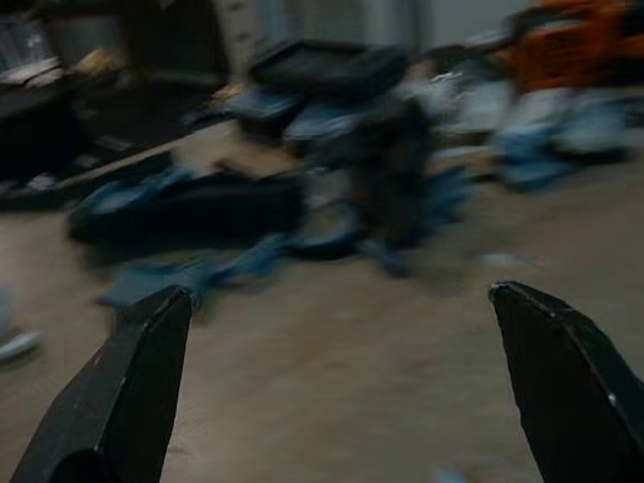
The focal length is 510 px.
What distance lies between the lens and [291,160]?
50.2 centimetres

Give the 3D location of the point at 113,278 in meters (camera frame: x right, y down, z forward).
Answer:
(-0.162, 0.029, 0.393)

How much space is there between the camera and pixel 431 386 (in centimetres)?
25.9

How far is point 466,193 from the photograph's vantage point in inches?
15.11

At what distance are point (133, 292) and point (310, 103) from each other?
0.29m

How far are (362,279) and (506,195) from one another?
14.4 cm

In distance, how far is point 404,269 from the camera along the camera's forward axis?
34.4 cm

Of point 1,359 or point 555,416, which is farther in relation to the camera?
point 1,359

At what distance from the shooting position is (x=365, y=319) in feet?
1.01

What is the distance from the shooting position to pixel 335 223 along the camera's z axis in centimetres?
40.6

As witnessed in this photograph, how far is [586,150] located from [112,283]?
37.6 cm

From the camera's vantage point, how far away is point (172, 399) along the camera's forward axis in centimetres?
9.4

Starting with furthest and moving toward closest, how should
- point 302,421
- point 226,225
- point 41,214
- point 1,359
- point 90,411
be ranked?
point 41,214, point 226,225, point 1,359, point 302,421, point 90,411

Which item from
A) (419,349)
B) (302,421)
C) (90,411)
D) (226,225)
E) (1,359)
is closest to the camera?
(90,411)

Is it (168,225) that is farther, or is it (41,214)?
(41,214)

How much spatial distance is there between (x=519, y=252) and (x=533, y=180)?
85 millimetres

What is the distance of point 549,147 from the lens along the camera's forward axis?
41.8 centimetres

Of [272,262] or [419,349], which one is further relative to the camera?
[272,262]

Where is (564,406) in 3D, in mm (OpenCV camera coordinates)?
(38, 26, 81)

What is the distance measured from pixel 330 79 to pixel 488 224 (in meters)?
0.21

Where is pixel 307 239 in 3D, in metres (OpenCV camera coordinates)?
(-0.011, -0.001, 0.379)

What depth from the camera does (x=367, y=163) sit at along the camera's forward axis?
395mm

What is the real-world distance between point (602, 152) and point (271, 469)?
1.209 ft
